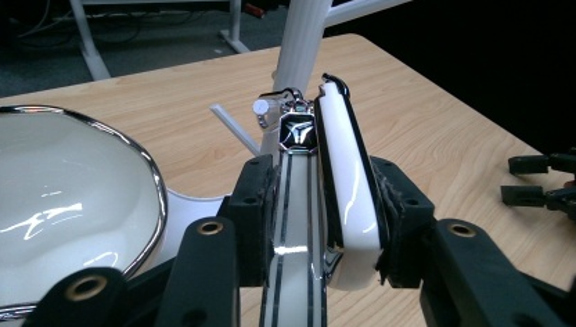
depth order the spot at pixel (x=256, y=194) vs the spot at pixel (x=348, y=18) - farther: the spot at pixel (x=348, y=18)
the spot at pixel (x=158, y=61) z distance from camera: 158 cm
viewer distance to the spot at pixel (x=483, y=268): 6 cm
